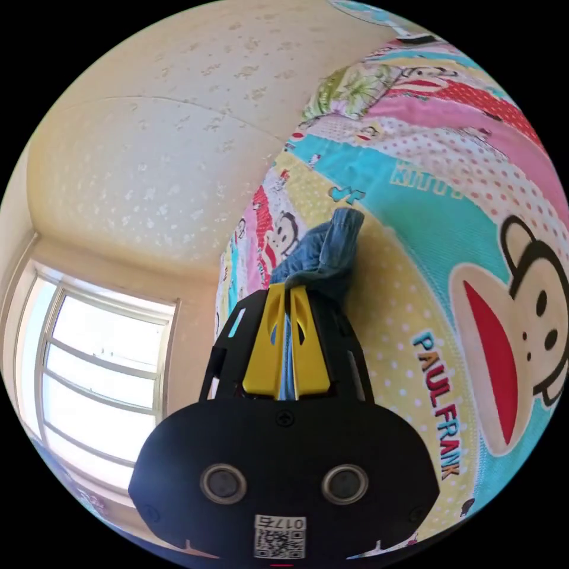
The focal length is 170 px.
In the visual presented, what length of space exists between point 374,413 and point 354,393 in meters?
0.013

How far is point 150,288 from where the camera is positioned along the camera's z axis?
1223mm

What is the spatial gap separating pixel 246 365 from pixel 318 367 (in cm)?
3.1

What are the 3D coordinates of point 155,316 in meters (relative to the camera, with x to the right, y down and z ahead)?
(-1.194, 0.254, 1.290)

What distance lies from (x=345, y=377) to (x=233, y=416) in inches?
1.81

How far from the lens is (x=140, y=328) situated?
46.56 inches

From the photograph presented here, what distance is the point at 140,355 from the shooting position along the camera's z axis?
105.8 centimetres

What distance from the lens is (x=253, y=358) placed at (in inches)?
2.75

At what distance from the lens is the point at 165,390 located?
86.4 centimetres

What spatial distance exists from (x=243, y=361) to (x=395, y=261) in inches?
7.56

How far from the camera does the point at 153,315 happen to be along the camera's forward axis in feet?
4.186

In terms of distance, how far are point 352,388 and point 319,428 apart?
0.024 meters

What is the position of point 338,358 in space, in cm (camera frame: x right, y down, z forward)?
(2.5, 3.1, 6.8)

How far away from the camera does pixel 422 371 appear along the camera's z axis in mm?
115

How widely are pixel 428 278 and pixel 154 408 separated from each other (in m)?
1.622

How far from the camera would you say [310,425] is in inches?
1.65

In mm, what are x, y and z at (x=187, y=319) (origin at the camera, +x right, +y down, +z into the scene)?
(-810, 251, 1277)

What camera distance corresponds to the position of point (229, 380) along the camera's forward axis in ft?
0.198
